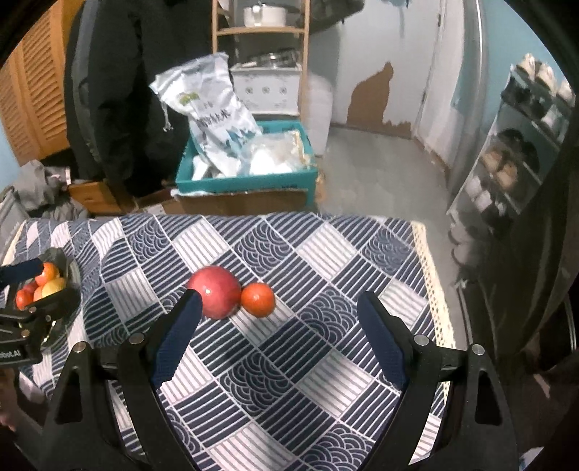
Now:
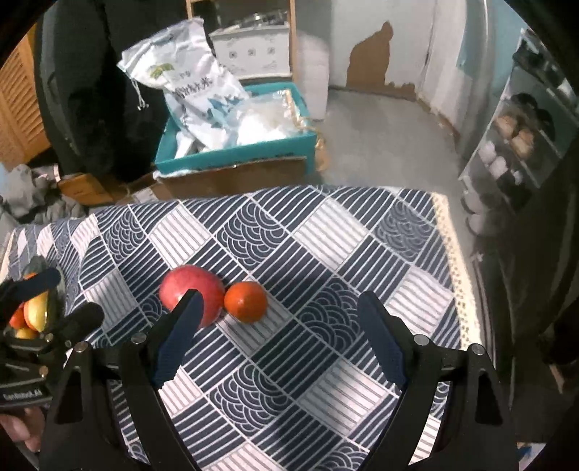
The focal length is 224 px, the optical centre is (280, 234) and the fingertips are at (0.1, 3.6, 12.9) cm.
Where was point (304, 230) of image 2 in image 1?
[306, 248]
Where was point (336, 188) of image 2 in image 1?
[332, 216]
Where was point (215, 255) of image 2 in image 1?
[232, 263]
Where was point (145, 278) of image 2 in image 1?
[167, 278]
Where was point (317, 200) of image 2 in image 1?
[317, 224]
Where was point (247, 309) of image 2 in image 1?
[259, 304]
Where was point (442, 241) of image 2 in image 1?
[418, 260]
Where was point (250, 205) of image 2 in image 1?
[263, 225]
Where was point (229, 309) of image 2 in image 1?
[244, 304]
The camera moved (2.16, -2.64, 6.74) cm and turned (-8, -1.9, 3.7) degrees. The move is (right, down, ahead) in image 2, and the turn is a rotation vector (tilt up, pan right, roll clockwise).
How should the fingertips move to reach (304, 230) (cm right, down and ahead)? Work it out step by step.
Match in image 1: (306, 248)
Lens distortion: too large to triangulate
Depth by eye ≈ 28.6 cm
Right of the camera = (x - centre x) * depth / focal length = (304 - 280) * 28.6 / 224 = 3.1 cm
Down from the camera = (y - centre y) * depth / focal length = (230 - 234) * 28.6 / 224 = -0.5 cm
Offset = (right, down, depth) - fingertips = (3.1, -0.5, 28.6) - (0.1, 3.6, 12.9) = (3.0, -4.1, 15.7) cm
Would closing now pinch that exact spot? no
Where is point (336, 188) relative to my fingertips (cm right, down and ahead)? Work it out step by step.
Match in image 1: (332, 216)
Lens distortion: small
With the camera's turn undone = (332, 216) rotated by (8, 1.9, -3.7) degrees = (339, 180)
Disparity in y = 180 - 188 = -8 px, too small to triangulate
Depth by eye ≈ 30.9 cm
Right of the camera ≈ 8.1 cm
Down from the camera ≈ -6.6 cm
Offset = (right, down, depth) - fingertips = (8.1, -6.6, 30.9) - (0.1, 3.6, 12.9) = (8.0, -10.2, 18.0) cm
Would closing now pinch that exact spot? no
